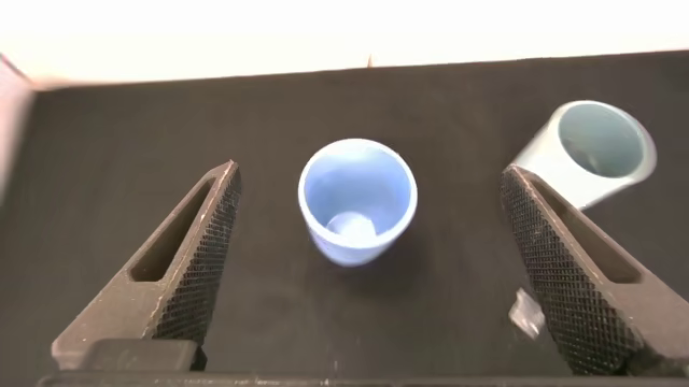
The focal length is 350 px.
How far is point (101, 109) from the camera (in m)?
0.388
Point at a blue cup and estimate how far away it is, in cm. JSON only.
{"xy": [357, 201], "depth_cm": 30.9}
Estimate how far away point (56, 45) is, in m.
0.362
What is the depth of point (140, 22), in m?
0.346
